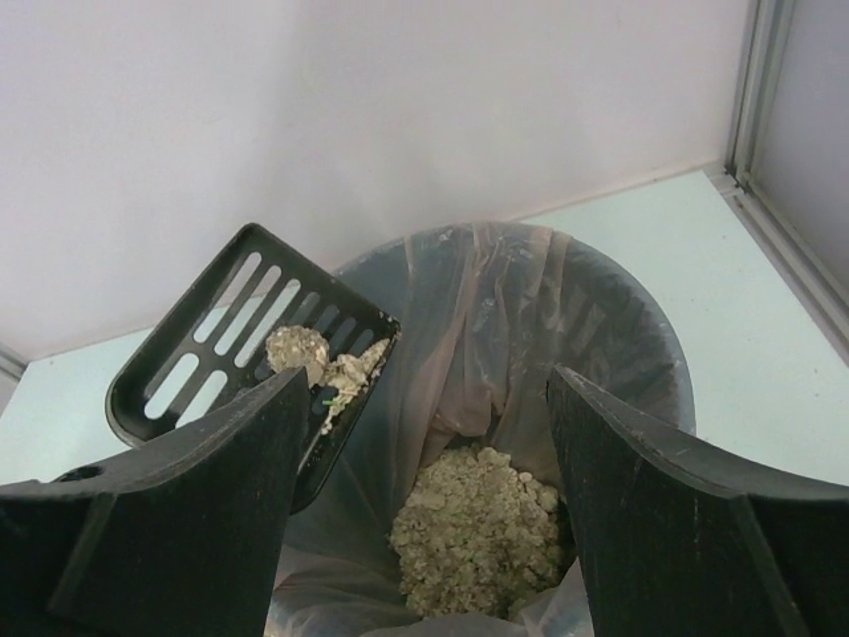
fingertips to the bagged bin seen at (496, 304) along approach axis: 13.2 cm
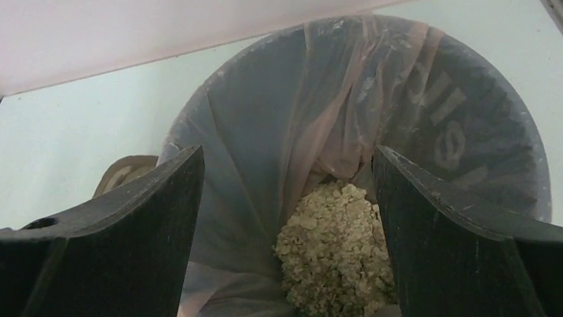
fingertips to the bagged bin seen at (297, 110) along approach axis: 13.1 cm
